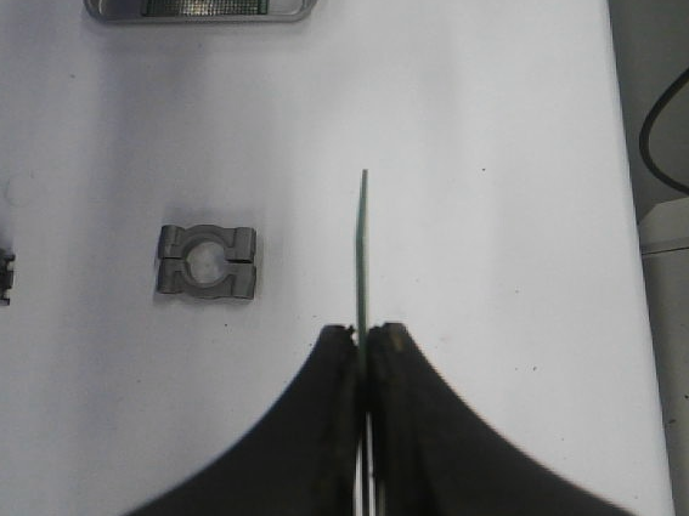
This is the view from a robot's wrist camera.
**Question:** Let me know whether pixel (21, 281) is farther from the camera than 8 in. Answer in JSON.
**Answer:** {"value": true}

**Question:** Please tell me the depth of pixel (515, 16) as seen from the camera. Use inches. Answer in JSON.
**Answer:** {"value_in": 14.2}

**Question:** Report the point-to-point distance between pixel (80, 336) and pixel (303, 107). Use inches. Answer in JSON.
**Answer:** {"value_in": 7.1}

